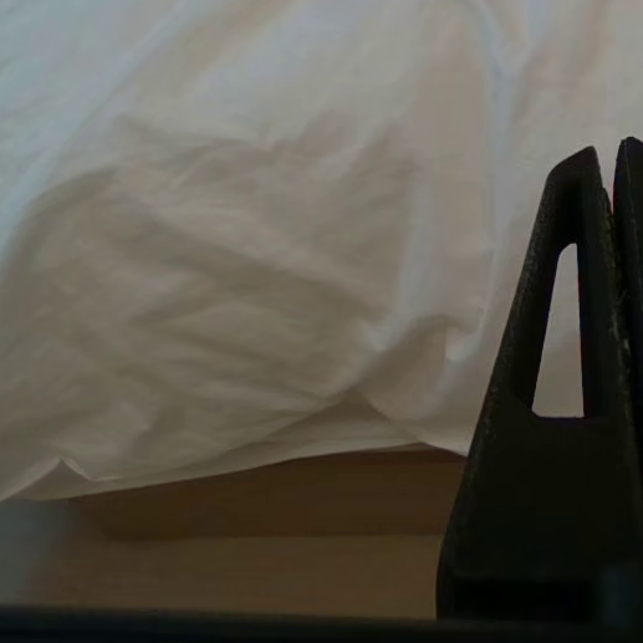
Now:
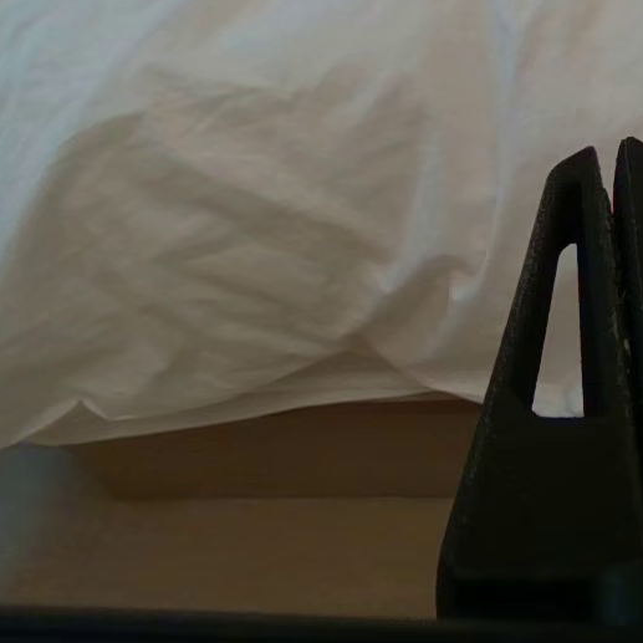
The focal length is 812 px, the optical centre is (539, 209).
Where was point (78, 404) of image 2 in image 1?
[60, 464]
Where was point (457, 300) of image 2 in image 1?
[453, 359]
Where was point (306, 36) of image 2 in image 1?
[288, 83]
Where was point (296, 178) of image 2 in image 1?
[280, 234]
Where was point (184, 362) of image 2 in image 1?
[168, 422]
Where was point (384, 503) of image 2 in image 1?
[387, 541]
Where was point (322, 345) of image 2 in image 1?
[313, 402]
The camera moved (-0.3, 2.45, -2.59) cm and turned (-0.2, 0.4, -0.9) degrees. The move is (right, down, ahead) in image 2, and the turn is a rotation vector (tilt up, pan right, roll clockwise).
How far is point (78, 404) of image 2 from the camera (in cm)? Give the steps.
In image 1: (60, 464)
Lens distortion: small
With the camera's turn undone = (60, 464) rotated by (0.2, -0.4, 0.9) degrees = (49, 454)
Parallax in y = 454 - 404 = 50 px
Pixels from centre = 454 - 209 = 245 px
Depth = (focal length · move down - pixels from centre · move ahead) / parallax = (812 · 2.45 - 245 · (-2.59)) / 50 = (1989.4 - (-634.55)) / 50 = 2623.95 / 50 = 52.5 cm
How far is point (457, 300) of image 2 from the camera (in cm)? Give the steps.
In image 1: (453, 359)
Lens distortion: small
With the camera's turn undone = (453, 359) rotated by (0.2, -0.4, 0.9) degrees = (445, 355)
Parallax in y = 355 - 300 = 55 px
Pixels from centre = 355 - 209 = 146 px
Depth = (focal length · move down - pixels from centre · move ahead) / parallax = (812 · 2.45 - 146 · (-2.59)) / 55 = (1989.4 - (-378.14)) / 55 = 2367.54 / 55 = 43.0 cm
